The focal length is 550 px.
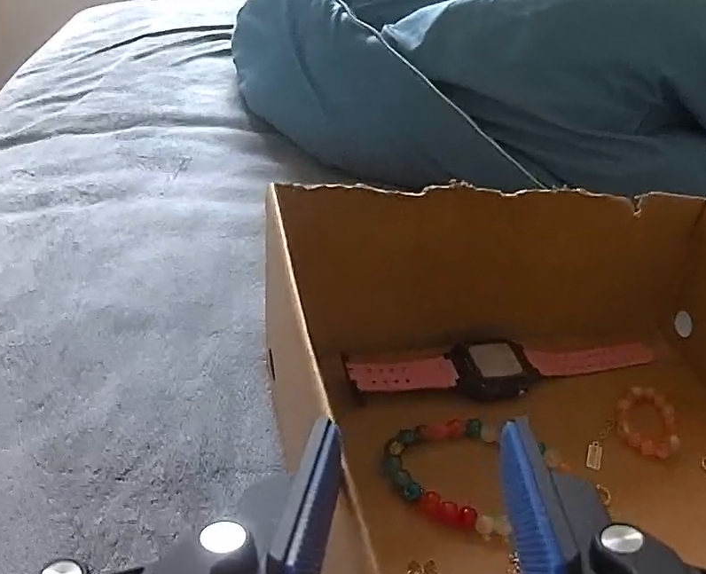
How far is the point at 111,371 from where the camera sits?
11.08 inches

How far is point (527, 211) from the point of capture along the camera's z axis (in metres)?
0.290

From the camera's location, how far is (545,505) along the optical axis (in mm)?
84

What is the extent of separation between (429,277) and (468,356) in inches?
2.09

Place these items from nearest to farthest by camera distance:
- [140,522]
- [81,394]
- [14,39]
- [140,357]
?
[140,522] < [81,394] < [140,357] < [14,39]

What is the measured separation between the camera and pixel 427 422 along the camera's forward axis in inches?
11.06

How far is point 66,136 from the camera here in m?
0.535

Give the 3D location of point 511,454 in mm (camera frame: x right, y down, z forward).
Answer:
(31, 34, 103)

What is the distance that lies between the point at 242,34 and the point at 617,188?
47.5 centimetres

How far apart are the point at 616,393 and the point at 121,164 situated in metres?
0.470

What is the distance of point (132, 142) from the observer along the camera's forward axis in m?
0.529

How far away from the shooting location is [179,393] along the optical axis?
27.6 centimetres

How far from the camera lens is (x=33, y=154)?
503mm

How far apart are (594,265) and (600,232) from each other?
2.4cm

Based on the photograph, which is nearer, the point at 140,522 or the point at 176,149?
the point at 140,522

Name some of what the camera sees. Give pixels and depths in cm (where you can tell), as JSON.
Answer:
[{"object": "pink-strapped watch", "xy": [489, 365], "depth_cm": 30.2}, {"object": "small orange bead bracelet", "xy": [650, 432]}, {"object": "multicoloured bead bracelet", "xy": [430, 498]}, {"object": "crumpled teal duvet", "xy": [548, 63], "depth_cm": 45.7}]

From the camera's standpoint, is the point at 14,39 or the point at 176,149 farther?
the point at 14,39

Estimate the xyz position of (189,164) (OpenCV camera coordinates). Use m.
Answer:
(-0.160, -0.118, 0.506)
